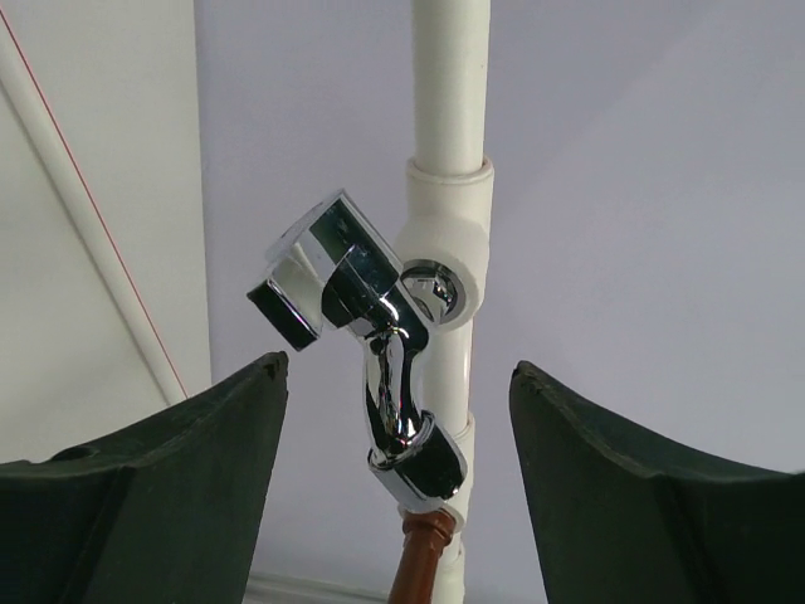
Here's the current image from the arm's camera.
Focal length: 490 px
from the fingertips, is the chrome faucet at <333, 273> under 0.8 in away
No
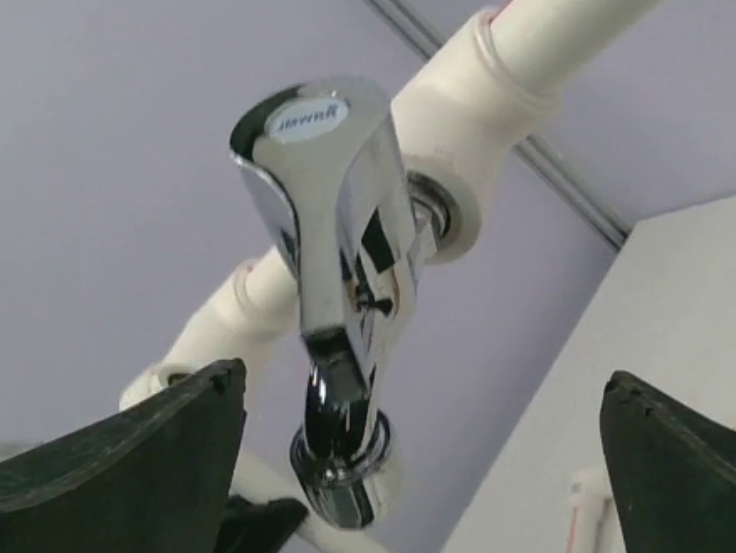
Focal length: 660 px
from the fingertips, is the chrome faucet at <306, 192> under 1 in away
No
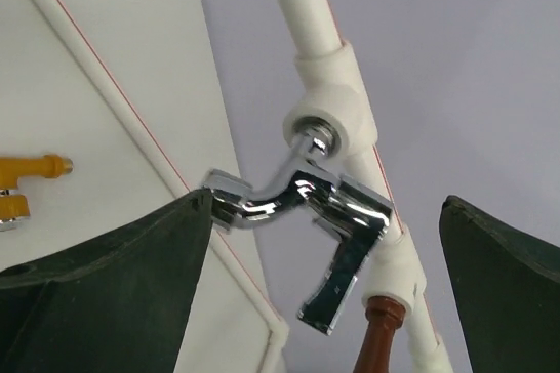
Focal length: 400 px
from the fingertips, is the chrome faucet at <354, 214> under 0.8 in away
No
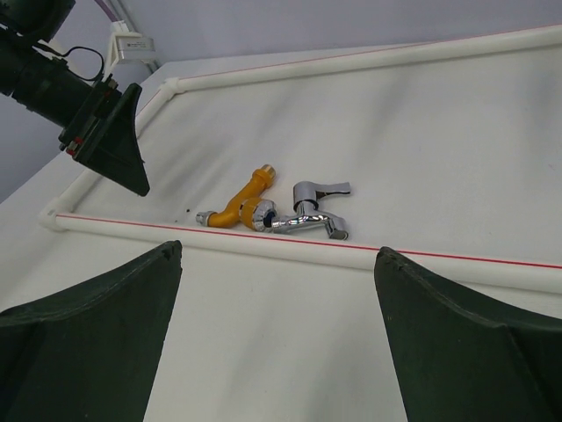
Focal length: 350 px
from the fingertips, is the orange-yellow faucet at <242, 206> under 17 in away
Yes
